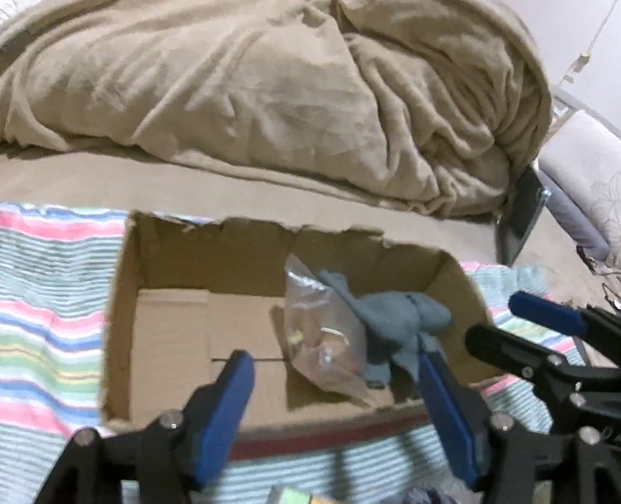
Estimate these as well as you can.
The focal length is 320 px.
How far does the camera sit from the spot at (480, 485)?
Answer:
In camera coordinates, the spot at (480, 485) has a depth of 55 mm.
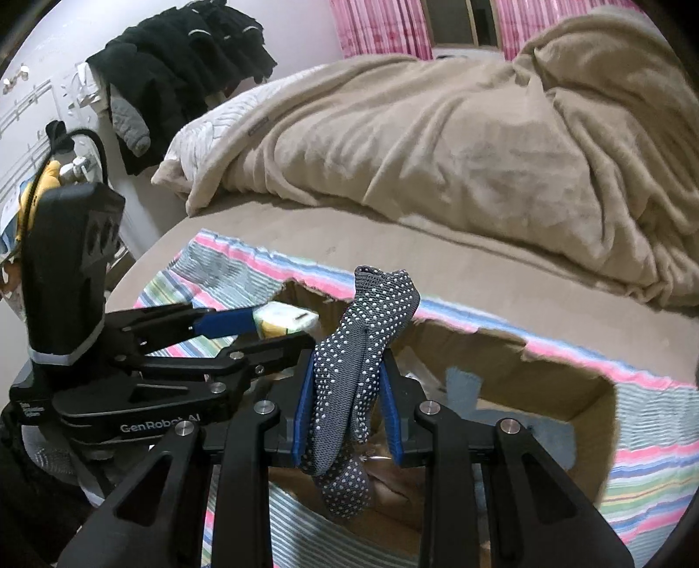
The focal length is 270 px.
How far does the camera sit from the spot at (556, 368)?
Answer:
In camera coordinates, the spot at (556, 368) has a depth of 117 mm.
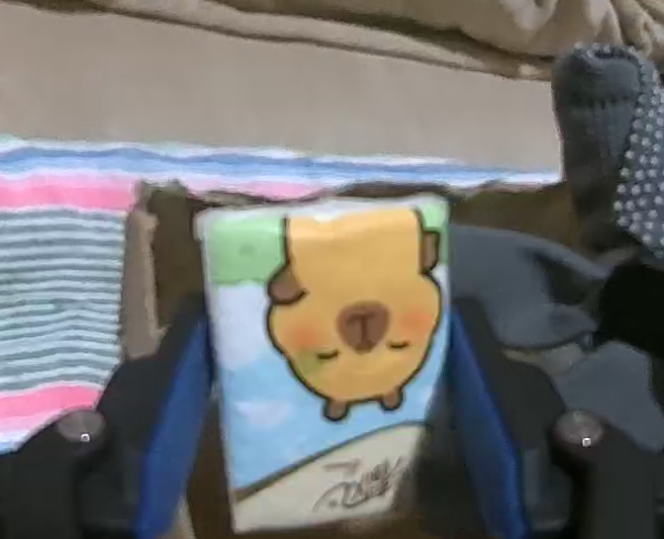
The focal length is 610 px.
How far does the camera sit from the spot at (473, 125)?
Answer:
In camera coordinates, the spot at (473, 125) has a depth of 380 mm.
